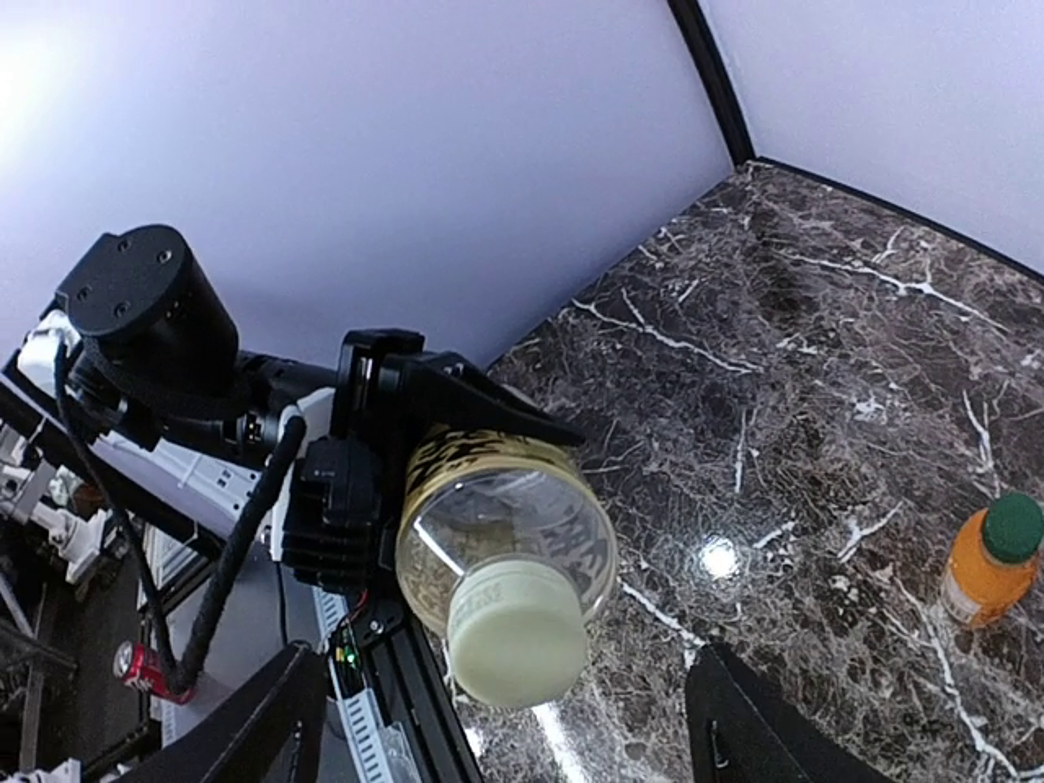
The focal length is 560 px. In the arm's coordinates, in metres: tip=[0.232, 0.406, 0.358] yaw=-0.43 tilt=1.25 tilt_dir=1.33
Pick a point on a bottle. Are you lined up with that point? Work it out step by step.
Bottle: at (483, 530)
Going straight down, the gripper lands at: (547, 692)
Gap right in the picture ≈ -0.019 m
Gap up in the picture ≈ 0.047 m
Picture right, in the arm's axes = (cos(yaw), sin(yaw)) = (cos(-0.43), sin(-0.43)) = (0.909, -0.417)
Picture up, in the arm's axes = (-sin(yaw), cos(yaw)) = (0.417, 0.909)
Move = gap right × picture right + gap up × picture up = -0.019 × (0.909, -0.417) + 0.047 × (0.417, 0.909) = (0.002, 0.051) m
Target = tip + move = (0.232, 0.406) + (0.002, 0.051) = (0.234, 0.457) m
Length of the move = √(0.002² + 0.051²) = 0.051 m
Lined up (within 0.02 m)? 0.051 ≥ 0.02, so no
